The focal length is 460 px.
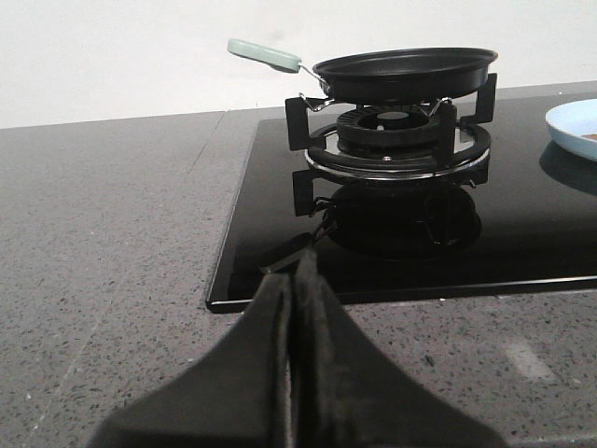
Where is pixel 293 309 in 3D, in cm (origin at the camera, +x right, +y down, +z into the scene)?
(-0.1, 2.6, 11.0)

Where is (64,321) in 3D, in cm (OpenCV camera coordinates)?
(-12.9, 6.5, 25.4)

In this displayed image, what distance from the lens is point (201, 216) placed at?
1.199ft

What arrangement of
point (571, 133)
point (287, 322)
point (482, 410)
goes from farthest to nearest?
point (571, 133) → point (482, 410) → point (287, 322)

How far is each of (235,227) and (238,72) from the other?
42.3 cm

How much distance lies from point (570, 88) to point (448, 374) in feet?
2.06

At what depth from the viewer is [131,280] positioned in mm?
287

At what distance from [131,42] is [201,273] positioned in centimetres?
51.3

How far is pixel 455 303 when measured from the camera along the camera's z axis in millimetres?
239

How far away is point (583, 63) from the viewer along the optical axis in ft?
2.29

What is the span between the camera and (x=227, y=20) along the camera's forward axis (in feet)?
2.18

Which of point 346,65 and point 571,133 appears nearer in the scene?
point 571,133

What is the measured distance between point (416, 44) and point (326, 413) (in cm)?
69.2

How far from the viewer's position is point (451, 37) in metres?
0.68

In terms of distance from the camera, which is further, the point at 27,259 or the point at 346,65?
the point at 346,65

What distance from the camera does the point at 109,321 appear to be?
25.1cm

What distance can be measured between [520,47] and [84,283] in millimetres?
673

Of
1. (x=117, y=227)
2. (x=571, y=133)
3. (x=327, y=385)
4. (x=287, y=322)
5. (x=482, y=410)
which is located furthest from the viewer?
(x=571, y=133)

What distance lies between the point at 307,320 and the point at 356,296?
0.15 metres

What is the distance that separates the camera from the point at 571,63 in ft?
2.29

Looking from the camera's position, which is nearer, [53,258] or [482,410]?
[482,410]

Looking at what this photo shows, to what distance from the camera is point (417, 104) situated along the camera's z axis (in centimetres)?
37.2

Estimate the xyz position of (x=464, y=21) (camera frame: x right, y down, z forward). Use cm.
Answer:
(24.0, -26.4, 67.0)
